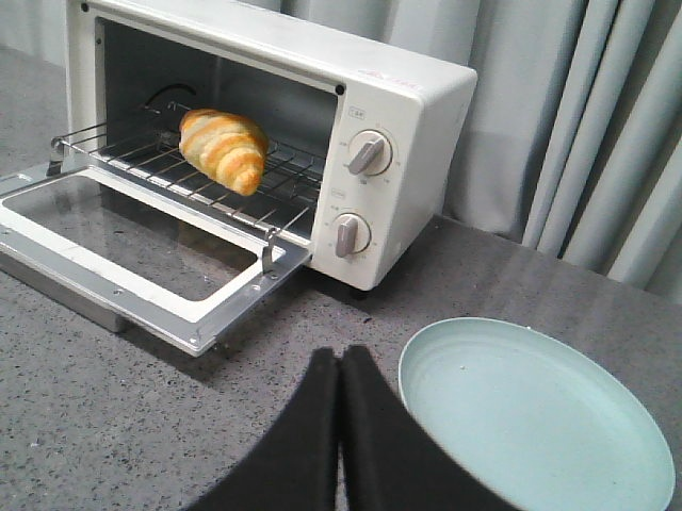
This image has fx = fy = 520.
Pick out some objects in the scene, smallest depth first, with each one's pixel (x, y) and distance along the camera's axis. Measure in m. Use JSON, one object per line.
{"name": "light green plate", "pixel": [541, 425], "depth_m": 0.400}
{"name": "croissant", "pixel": [230, 149], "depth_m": 0.479}
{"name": "white toaster oven", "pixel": [117, 227], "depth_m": 0.524}
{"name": "gray curtain", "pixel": [568, 148], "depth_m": 0.628}

